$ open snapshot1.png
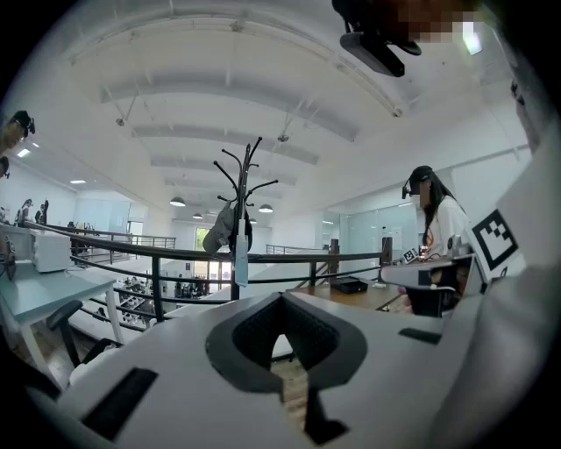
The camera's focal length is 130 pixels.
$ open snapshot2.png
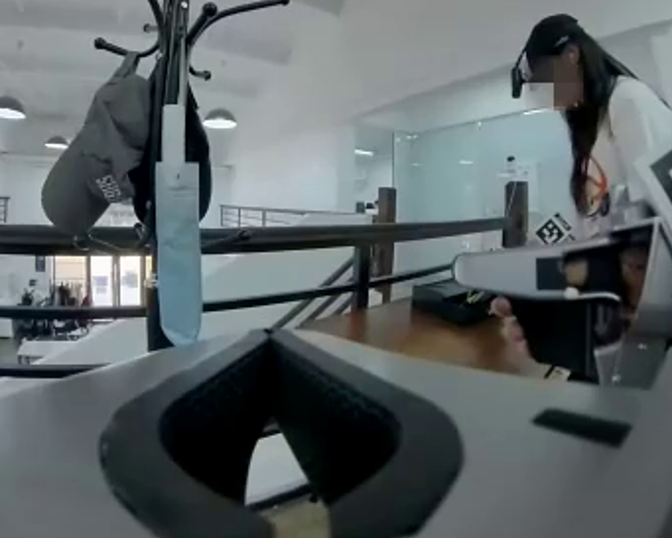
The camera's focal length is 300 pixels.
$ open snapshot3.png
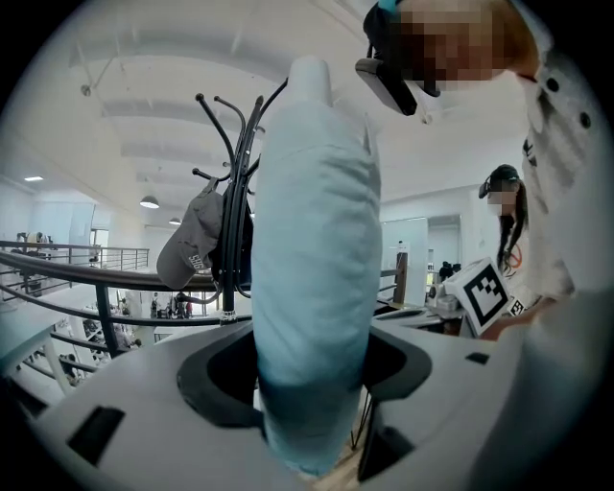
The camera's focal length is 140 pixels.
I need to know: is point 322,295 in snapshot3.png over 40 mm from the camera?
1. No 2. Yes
2
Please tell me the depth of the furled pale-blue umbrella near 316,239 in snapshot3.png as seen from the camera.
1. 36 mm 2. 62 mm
2
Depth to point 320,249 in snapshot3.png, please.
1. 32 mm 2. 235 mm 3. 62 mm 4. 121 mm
3
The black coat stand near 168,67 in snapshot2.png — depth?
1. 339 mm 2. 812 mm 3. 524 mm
1
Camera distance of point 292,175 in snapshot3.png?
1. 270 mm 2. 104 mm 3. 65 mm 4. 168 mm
3
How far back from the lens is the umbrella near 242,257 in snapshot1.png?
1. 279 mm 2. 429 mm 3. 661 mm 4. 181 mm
3
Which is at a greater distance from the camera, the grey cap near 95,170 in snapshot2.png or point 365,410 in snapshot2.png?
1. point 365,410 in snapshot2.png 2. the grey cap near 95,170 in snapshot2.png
2
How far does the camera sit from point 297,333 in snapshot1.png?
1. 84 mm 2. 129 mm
1
